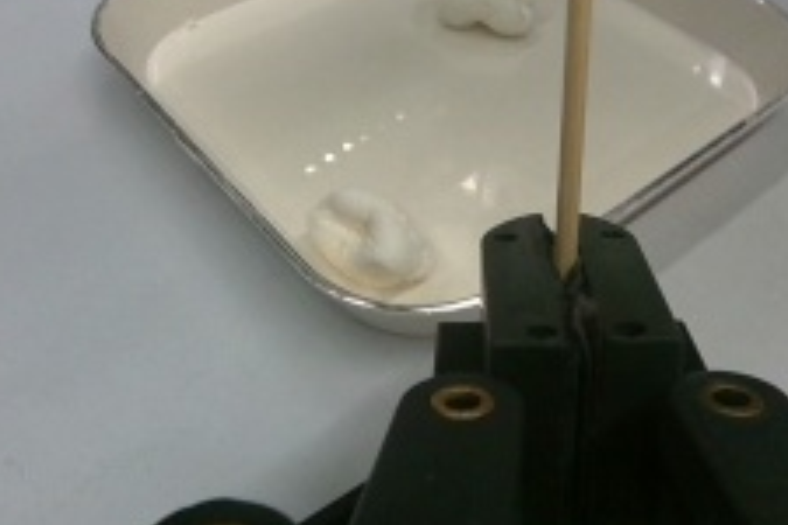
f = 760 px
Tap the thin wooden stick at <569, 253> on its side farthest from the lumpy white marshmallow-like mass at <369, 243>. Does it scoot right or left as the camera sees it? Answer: Left
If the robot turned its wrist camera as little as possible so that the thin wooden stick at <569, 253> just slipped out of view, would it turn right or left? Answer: Left
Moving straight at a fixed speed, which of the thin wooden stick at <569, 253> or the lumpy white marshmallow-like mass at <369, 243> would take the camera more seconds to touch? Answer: The lumpy white marshmallow-like mass
